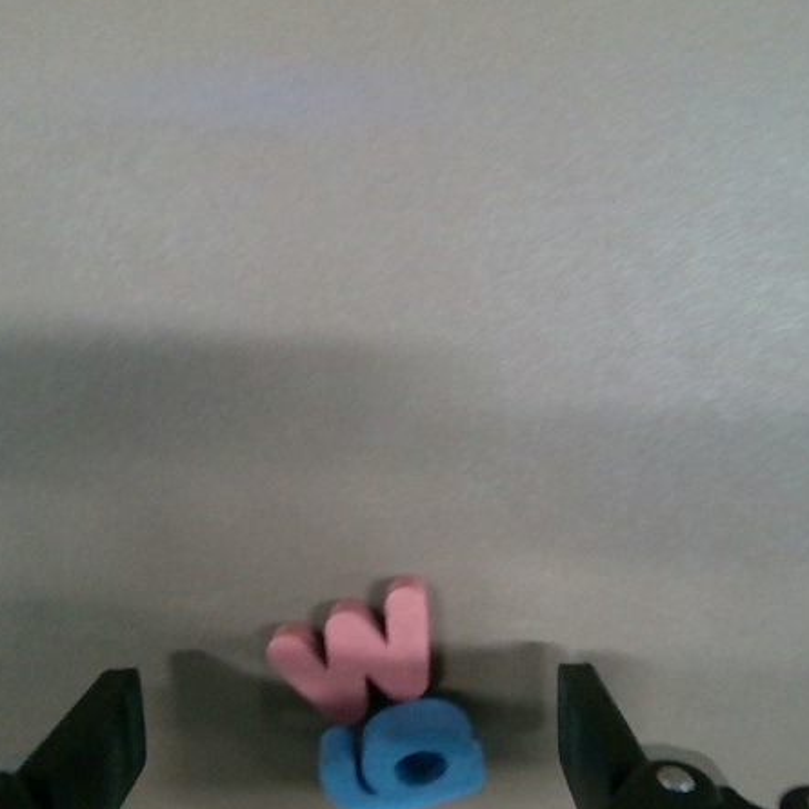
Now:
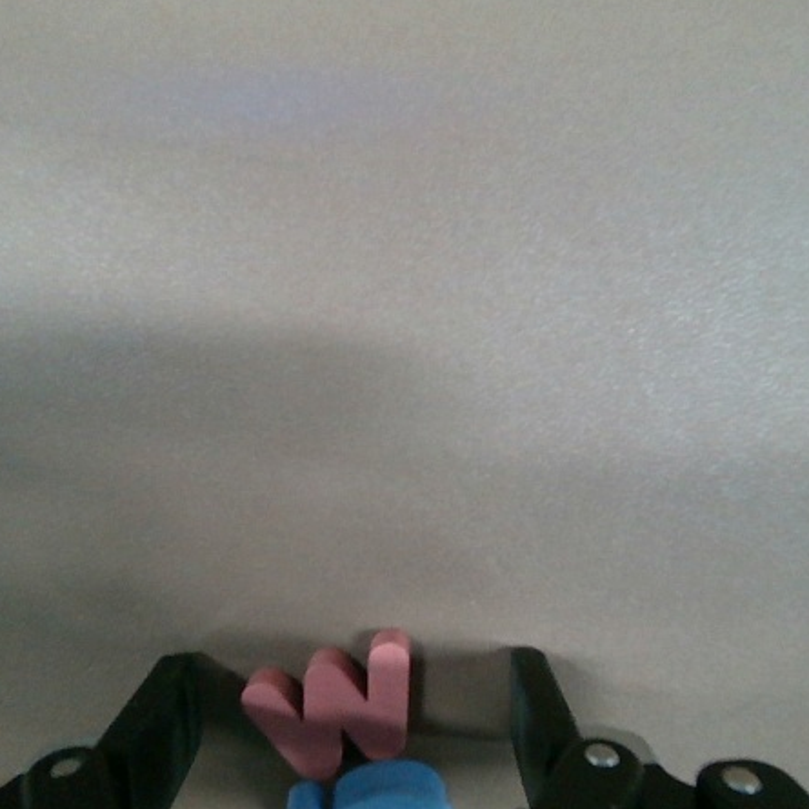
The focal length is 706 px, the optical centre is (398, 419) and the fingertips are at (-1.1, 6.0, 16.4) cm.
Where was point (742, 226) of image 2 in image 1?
[717, 150]
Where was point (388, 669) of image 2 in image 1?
[406, 614]
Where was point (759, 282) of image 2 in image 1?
[739, 205]
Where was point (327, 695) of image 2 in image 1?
[349, 642]
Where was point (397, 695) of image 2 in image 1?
[417, 637]
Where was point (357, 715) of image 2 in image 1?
[379, 659]
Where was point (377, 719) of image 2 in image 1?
[399, 661]
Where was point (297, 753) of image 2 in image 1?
[324, 699]
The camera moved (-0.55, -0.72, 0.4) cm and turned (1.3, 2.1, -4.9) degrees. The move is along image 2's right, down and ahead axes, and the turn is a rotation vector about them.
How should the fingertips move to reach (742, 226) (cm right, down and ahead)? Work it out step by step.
In image 1: (717, 150)
Lens distortion: small
With the camera's turn undone = (717, 150) rotated by (-1.3, -2.1, 4.9) degrees = (704, 199)
Disparity in x = 704 - 742 = -38 px
Pixels from centre = 704 - 398 = 306 px
Depth = (focal length * move right - pixels from centre * move ahead) / disparity = (706 * (-0.55) - 306 * 0.4) / (-38) = (-388.3 - 122.4) / (-38) = -510.7 / (-38) = 13.4 cm
Right of the camera = (x - centre x) * depth / focal length = (742 - 398) * 13.4 / 706 = 6.5 cm
Down from the camera = (y - centre y) * depth / focal length = (226 - 419) * 13.4 / 706 = -3.7 cm
Offset = (right, down, depth) - fingertips = (6.5, -3.7, 13.4) - (-1.1, 6.0, 16.4) = (7.6, -9.7, -3.0) cm
If I closed now, would that point be between the fingertips? no
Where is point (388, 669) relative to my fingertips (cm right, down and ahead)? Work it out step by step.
In image 1: (406, 614)
Lens distortion: small
With the camera's turn undone = (406, 614) rotated by (-1.3, -2.1, 4.9) degrees = (363, 630)
Disparity in y = 630 - 669 = -39 px
Pixels from centre = 630 - 419 = 211 px
Depth = (focal length * move down - pixels from centre * move ahead) / disparity = (706 * (-0.72) - 211 * 0.4) / (-39) = (-508.32 - 84.4) / (-39) = -592.72 / (-39) = 15.2 cm
Right of the camera = (x - centre x) * depth / focal length = (388 - 398) * 15.2 / 706 = -0.2 cm
Down from the camera = (y - centre y) * depth / focal length = (669 - 419) * 15.2 / 706 = 5.4 cm
Offset = (right, down, depth) - fingertips = (-0.2, 5.4, 15.2) - (-1.1, 6.0, 16.4) = (0.9, -0.6, -1.2) cm
If I closed now, would that point be between the fingertips? yes
